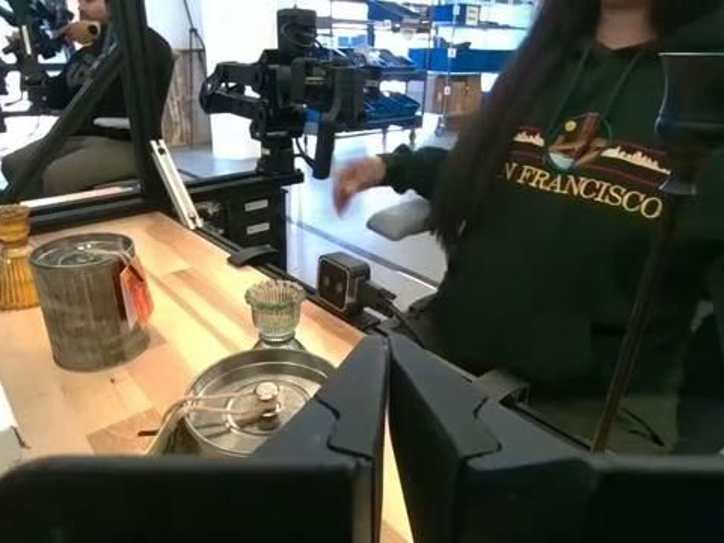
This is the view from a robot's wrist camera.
1. So how far is the spot at pixel column 17, row 294 from the spot at pixel column 284, row 184?
A) 19.2 centimetres
B) 11.6 centimetres
C) 52.3 centimetres
D) 31.7 centimetres
C) 52.3 centimetres
2. How far away does the spot at pixel column 632, row 195 sit from the point where this was shot?
A) 41.6 centimetres
B) 5.6 centimetres
C) 10.9 centimetres
D) 21.3 centimetres
A) 41.6 centimetres
3. What's the range from the camera to the spot at pixel column 498, row 276?
A) 49.2 centimetres
B) 27.5 centimetres
A) 49.2 centimetres
4. Which is closest to the camera between the spot at pixel column 83, row 196 and the spot at pixel column 284, row 184?
A) the spot at pixel column 83, row 196
B) the spot at pixel column 284, row 184
A) the spot at pixel column 83, row 196
5. I'm trying to tell which is farther from the camera, the spot at pixel column 317, row 246 or the spot at pixel column 17, row 294.
A) the spot at pixel column 317, row 246
B) the spot at pixel column 17, row 294
A) the spot at pixel column 317, row 246
6. depth from camera for the spot at pixel column 411, row 453
A) 8.3 centimetres
B) 15.3 centimetres
A) 8.3 centimetres
